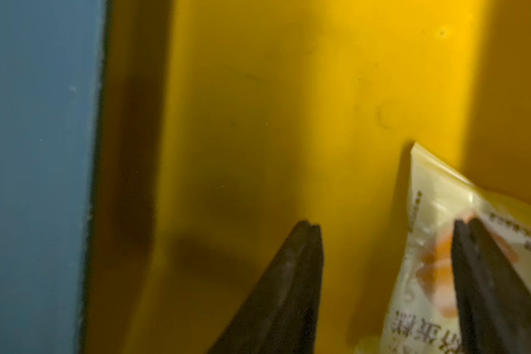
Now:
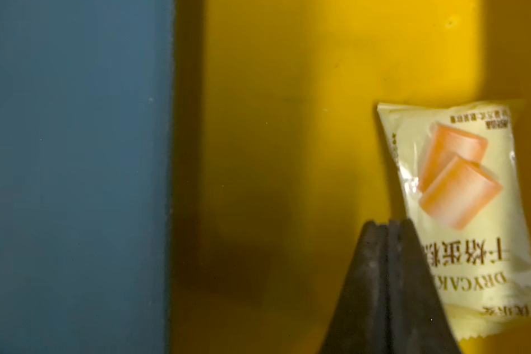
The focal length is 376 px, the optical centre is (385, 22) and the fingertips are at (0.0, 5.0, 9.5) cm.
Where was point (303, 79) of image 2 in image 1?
[273, 59]
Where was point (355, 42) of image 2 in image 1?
[334, 31]
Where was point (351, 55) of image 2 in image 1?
[328, 45]
